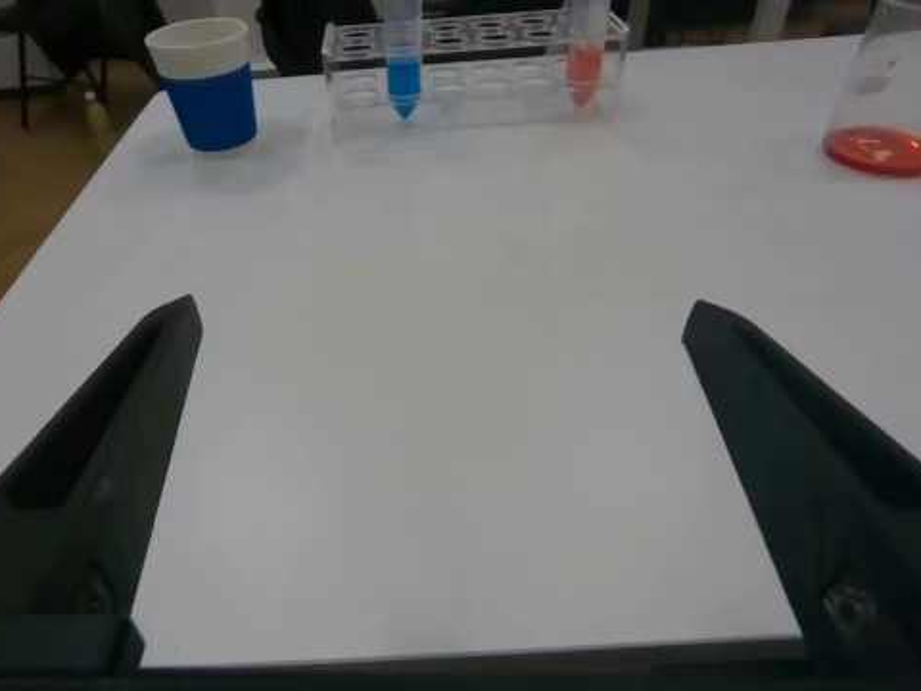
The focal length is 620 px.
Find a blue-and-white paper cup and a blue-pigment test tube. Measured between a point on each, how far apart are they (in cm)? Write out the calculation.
Blue-and-white paper cup: pixel (202, 66), depth ≈ 45.6 cm
Blue-pigment test tube: pixel (401, 96), depth ≈ 50.9 cm
Offset across the image ≈ 14.8 cm
Depth offset = 50.9 − 45.6 = 5.3 cm
Distance = √(offset across the image² + depth offset²) = √(14.8² + 5.3²) = 15.7 cm
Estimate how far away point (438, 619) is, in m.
0.222
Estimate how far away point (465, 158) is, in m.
0.482
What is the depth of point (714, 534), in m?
0.238
